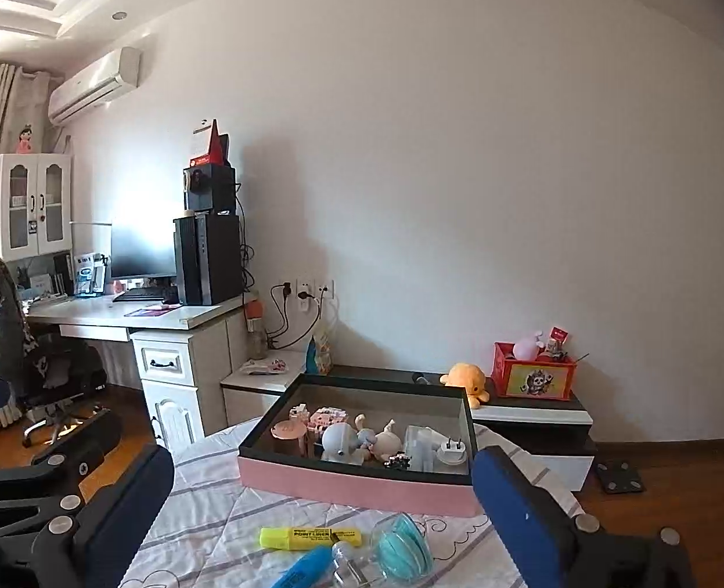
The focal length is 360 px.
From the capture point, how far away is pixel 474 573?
0.810 ft

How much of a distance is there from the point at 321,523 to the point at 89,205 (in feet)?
7.862

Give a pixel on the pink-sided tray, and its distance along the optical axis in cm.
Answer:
(356, 486), 34.5 cm

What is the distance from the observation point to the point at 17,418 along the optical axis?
133.7 cm

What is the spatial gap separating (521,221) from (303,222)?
0.944 meters

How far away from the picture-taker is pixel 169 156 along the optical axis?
1.629m

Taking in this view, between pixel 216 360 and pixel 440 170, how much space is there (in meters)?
1.203

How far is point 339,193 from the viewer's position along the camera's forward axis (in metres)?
1.517

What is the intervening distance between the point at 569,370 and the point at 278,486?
1.279 metres

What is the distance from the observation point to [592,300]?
1.384 metres

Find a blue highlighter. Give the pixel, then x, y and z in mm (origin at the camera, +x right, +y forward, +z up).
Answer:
[290,585], at (-54, 223, -243)

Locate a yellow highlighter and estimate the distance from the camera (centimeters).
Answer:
(309,538), 28.4 centimeters

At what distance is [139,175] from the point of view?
167.7 centimetres

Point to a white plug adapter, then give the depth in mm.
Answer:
(454, 450), 373 mm

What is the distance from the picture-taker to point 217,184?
4.423ft

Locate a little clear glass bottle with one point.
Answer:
[350, 572]

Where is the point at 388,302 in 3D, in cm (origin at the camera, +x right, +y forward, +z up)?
(11.3, 154.5, -3.4)

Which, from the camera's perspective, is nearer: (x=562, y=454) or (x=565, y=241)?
(x=562, y=454)

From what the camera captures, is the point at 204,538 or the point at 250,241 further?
the point at 250,241

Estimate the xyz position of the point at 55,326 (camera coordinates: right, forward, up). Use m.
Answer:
(-1.575, 1.348, -0.104)

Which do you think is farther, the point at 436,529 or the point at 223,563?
the point at 436,529

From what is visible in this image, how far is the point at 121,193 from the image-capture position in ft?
5.621
